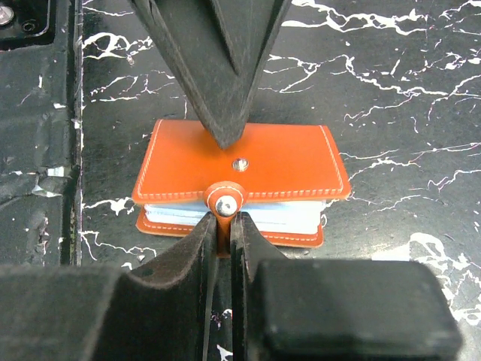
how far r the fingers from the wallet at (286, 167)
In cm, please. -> 4.0
